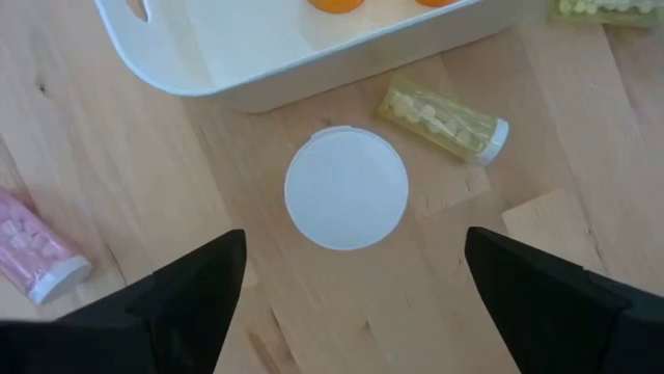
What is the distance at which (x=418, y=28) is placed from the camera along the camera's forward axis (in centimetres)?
11.1

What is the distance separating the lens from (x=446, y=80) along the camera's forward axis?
0.616 feet

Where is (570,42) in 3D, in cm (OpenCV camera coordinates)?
(13.7, -8.3, 19.0)

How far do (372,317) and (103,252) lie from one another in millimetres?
154

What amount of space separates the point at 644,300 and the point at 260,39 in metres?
0.182

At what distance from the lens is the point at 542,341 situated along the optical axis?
76 mm

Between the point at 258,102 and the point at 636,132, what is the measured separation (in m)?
0.215

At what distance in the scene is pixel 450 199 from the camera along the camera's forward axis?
0.627 ft

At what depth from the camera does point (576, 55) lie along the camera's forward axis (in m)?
0.191

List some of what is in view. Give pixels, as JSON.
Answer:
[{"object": "orange bottle", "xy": [336, 4]}]

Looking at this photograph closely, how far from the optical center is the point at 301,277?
0.189 m

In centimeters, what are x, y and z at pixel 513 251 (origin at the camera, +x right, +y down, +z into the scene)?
(4.8, 1.7, 8.8)

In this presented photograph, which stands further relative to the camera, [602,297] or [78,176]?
[78,176]

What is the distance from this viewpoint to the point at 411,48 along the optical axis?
142mm

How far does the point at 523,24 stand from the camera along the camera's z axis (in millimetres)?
188

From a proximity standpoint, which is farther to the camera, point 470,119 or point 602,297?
point 470,119

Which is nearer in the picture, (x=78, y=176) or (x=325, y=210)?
(x=325, y=210)

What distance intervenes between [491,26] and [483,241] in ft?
0.386
